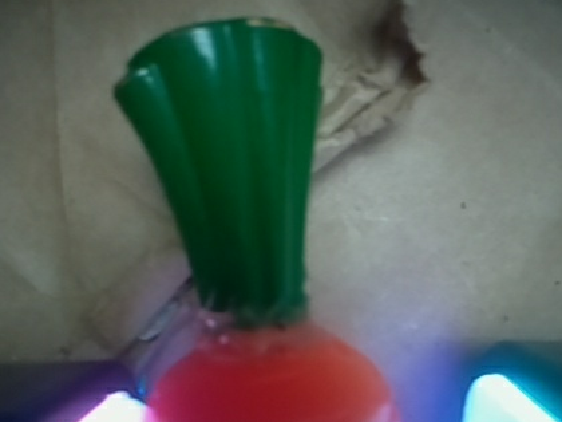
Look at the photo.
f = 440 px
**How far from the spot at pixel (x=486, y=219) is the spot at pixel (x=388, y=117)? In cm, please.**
~2.2 cm

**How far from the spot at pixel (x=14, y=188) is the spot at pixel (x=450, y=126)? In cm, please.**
~7.2 cm

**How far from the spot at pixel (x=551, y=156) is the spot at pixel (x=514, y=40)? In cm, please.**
~1.9 cm

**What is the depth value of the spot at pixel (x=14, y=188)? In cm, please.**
~7.3 cm

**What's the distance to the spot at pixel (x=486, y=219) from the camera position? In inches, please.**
~2.7 in

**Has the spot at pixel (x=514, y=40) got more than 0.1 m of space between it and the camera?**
no

